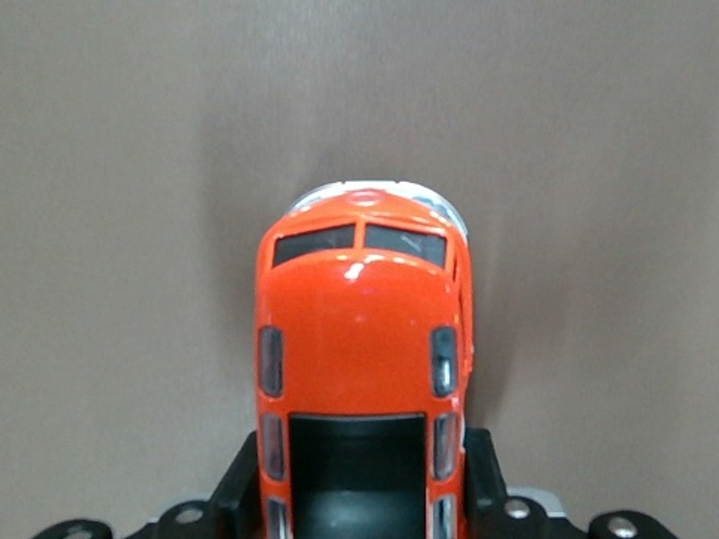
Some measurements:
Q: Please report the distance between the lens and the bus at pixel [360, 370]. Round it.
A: 4 in.
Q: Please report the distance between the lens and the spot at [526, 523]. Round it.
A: 4 in.
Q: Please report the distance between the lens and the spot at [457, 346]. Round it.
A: 5 in.
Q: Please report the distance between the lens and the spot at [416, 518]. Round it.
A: 5 in.
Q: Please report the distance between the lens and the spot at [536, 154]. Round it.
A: 6 in.
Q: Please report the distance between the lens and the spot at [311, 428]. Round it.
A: 4 in.
